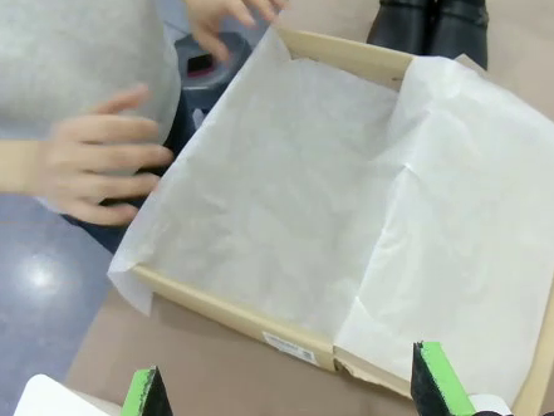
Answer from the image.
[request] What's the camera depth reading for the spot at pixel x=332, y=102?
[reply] Around 56 centimeters.
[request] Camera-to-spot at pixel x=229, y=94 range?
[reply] Around 49 centimeters.
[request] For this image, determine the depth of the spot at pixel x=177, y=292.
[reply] Around 41 centimeters.
